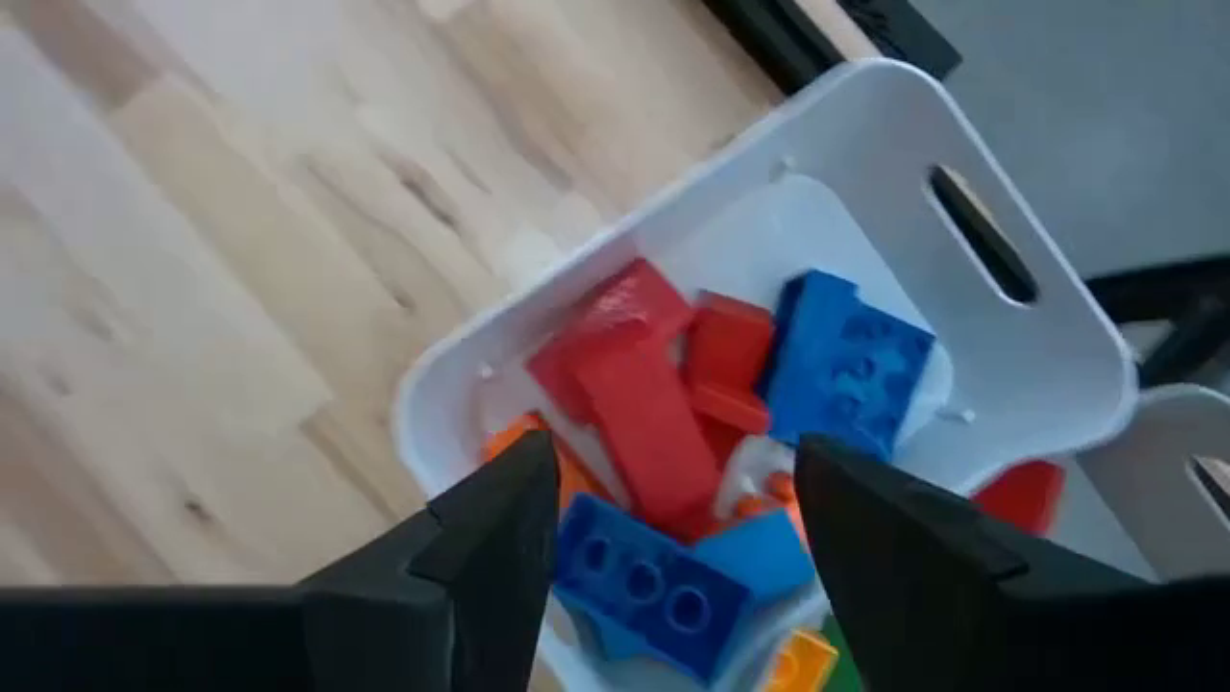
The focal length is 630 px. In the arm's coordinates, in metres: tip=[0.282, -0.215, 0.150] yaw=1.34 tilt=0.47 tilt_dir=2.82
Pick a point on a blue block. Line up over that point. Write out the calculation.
Blue block: pixel (664, 606)
Going straight down, the gripper lands at: (643, 438)
Offset right in the picture: about 0.007 m
Offset up in the picture: about -0.054 m
Picture right, in the arm's axes = (cos(yaw), sin(yaw)) = (cos(1.34), sin(1.34)) = (0.229, 0.973)
Picture up, in the arm's axes = (-sin(yaw), cos(yaw)) = (-0.973, 0.229)
Move = offset right * picture right + offset up * picture up = 0.007 * (0.229, 0.973) + (-0.054) * (-0.973, 0.229) = (0.054, -0.006) m
New position = tip + move = (0.282, -0.215) + (0.054, -0.006) = (0.336, -0.221) m
Length of the move = sqrt(0.054^2 + (-0.006)^2) = 0.054 m
Already lined up (within 0.02 m)? 0.054 >= 0.02, so no
